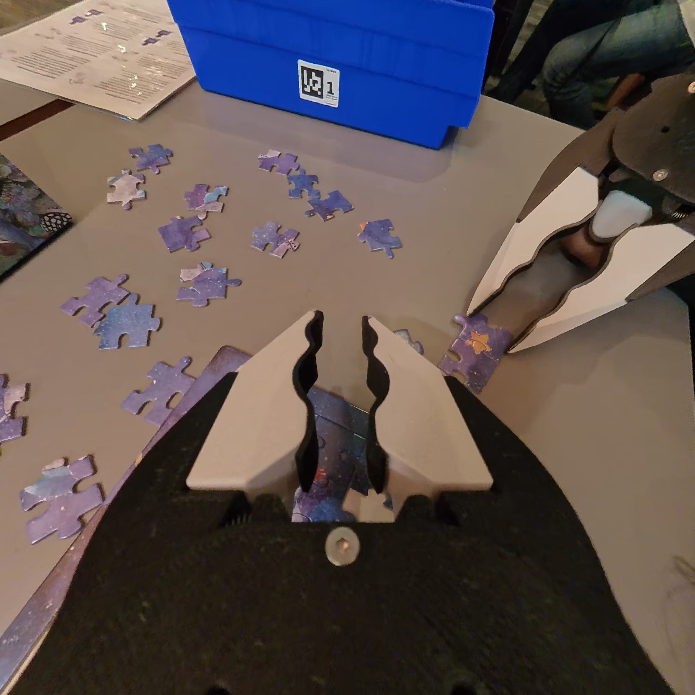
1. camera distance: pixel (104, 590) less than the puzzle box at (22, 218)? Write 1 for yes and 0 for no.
1
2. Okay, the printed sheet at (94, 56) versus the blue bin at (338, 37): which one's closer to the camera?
blue bin
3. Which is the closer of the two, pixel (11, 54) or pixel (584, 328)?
pixel (584, 328)
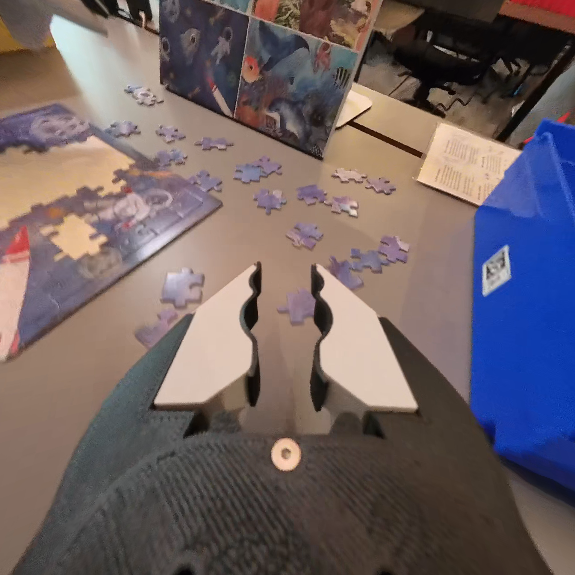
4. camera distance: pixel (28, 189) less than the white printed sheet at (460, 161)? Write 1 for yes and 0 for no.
1
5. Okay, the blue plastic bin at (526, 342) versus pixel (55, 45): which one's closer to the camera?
blue plastic bin at (526, 342)
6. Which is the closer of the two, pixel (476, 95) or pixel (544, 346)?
pixel (544, 346)
